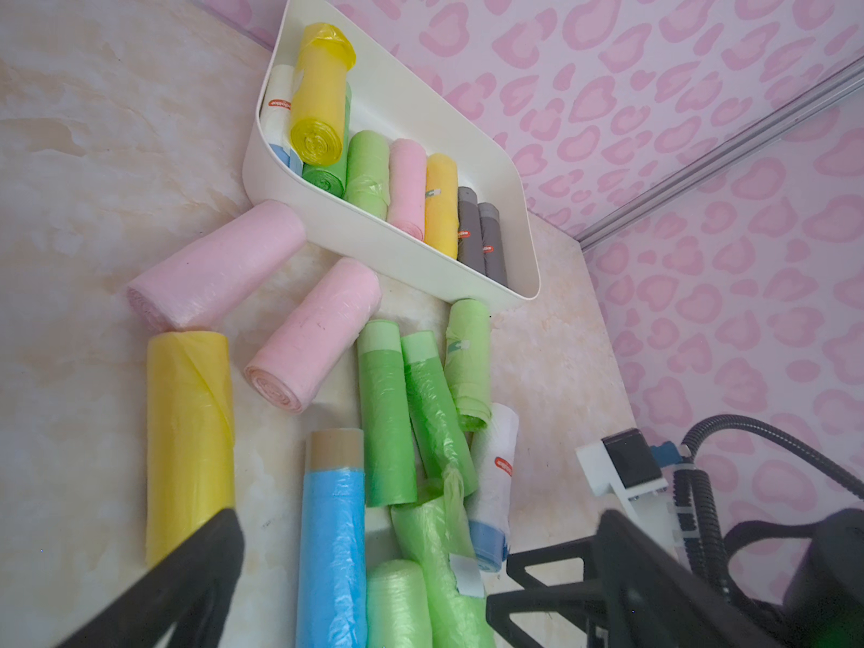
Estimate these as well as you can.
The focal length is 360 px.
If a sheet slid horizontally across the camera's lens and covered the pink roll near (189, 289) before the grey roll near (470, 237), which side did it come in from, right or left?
left

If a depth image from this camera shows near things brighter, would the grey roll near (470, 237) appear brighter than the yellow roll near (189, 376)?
no

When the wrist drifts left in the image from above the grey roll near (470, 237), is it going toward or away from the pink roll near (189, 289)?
toward

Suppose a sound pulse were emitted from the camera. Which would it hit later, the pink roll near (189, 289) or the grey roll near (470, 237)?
the grey roll

